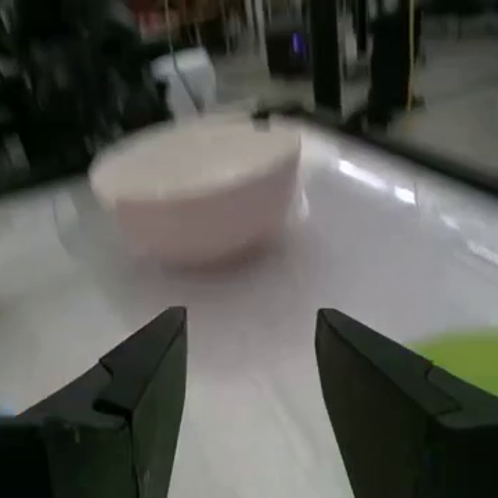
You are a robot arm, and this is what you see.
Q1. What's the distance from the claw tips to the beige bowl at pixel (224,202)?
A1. 8.8 inches from the fingertips.

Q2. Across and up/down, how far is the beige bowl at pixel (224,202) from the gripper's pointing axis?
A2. Move the gripper 0.2 inches right and 1.0 inches down.

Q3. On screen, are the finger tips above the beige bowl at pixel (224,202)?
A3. No.

